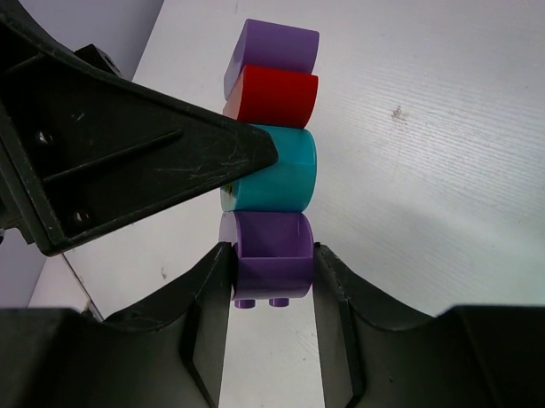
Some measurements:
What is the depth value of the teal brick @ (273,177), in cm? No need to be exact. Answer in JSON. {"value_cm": 14}
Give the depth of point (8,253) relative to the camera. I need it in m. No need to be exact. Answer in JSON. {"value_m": 0.65}
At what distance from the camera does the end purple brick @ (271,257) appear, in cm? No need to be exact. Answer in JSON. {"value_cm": 14}
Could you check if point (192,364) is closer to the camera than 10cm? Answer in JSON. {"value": true}
